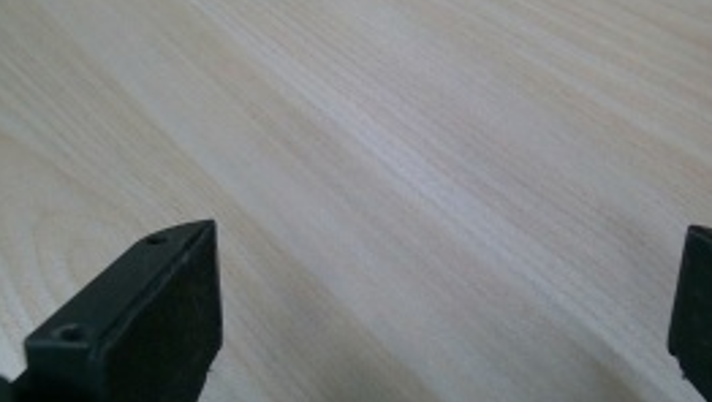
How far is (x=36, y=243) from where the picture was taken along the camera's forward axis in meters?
0.148

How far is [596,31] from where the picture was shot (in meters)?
0.156

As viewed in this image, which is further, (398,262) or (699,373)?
(398,262)

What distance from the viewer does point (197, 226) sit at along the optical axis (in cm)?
9.3

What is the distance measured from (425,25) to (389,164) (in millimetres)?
46

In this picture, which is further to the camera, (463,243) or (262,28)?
(262,28)

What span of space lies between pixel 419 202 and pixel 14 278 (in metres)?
0.098

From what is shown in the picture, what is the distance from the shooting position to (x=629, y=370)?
0.371ft

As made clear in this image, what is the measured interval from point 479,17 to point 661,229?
7.6 cm

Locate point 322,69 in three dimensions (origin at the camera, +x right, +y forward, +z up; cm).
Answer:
(-0.9, 16.2, 3.6)

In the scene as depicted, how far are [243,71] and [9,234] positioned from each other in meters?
0.072

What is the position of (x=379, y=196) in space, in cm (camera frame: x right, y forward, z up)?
(0.6, 14.0, 0.1)

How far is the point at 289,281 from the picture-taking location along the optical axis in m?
0.133

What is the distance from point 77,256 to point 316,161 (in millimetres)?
61

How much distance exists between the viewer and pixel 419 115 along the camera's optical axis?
0.150 metres

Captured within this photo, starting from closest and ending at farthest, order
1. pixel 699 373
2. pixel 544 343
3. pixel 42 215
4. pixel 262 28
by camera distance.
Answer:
pixel 699 373 < pixel 544 343 < pixel 42 215 < pixel 262 28

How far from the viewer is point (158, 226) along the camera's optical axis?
14.5 centimetres

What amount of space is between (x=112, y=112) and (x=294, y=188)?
0.059 metres

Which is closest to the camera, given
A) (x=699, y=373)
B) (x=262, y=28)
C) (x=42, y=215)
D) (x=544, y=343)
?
(x=699, y=373)

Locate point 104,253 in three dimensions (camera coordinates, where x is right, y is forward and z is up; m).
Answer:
(-0.059, 0.143, -0.013)

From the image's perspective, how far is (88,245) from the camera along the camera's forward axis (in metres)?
0.145

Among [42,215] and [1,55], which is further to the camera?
[1,55]

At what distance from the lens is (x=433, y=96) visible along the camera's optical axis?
15.3 cm
